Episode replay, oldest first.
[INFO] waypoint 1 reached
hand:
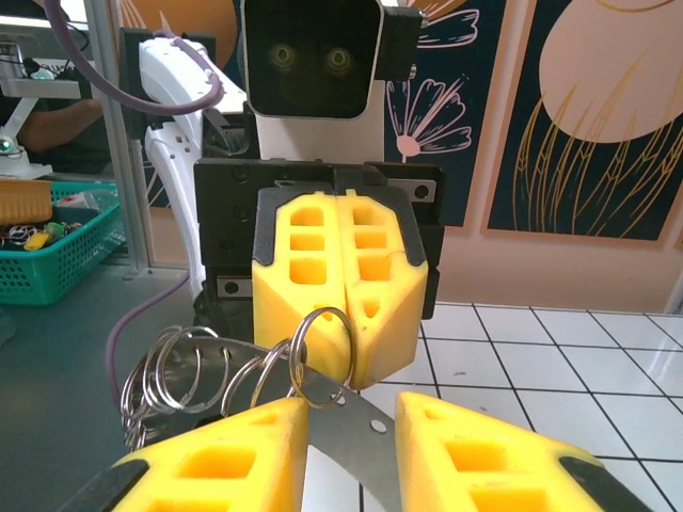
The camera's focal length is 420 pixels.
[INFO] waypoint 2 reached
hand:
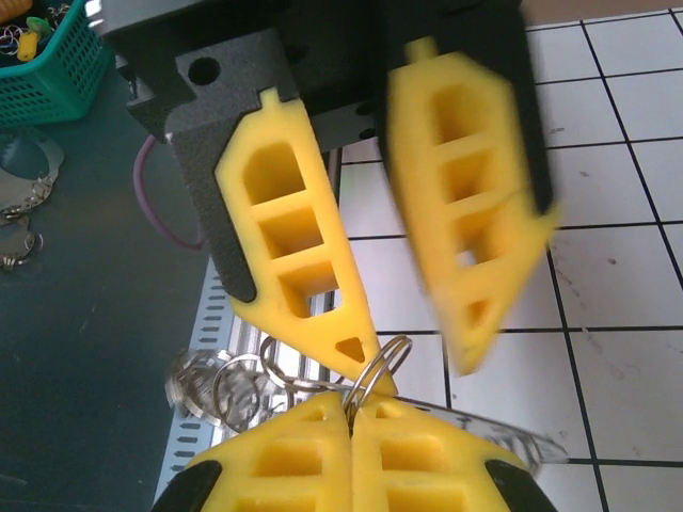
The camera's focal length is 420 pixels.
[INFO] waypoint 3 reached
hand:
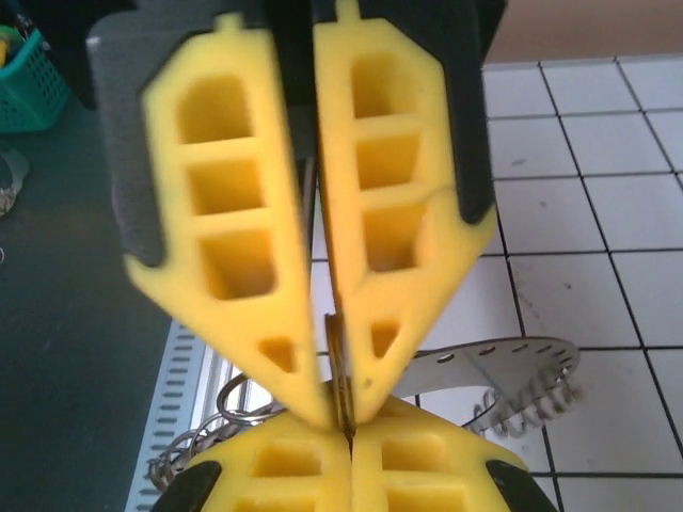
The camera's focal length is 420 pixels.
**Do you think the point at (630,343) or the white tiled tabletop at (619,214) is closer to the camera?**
the point at (630,343)

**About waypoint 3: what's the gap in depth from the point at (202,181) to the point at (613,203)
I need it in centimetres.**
38.0 centimeters

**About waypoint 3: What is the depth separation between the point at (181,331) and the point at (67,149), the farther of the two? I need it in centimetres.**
14.6 centimeters

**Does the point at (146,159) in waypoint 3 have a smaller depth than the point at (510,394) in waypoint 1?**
yes

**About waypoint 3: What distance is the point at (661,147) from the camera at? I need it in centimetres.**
48.1 centimeters

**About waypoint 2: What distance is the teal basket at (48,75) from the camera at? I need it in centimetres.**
51.3 centimeters

